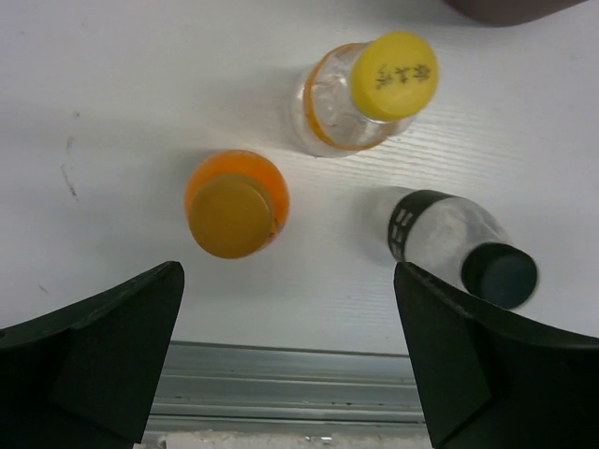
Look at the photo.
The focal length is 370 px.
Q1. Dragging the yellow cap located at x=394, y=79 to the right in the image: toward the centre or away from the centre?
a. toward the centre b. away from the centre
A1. b

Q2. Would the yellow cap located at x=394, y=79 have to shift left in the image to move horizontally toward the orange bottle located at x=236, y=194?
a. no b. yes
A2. b

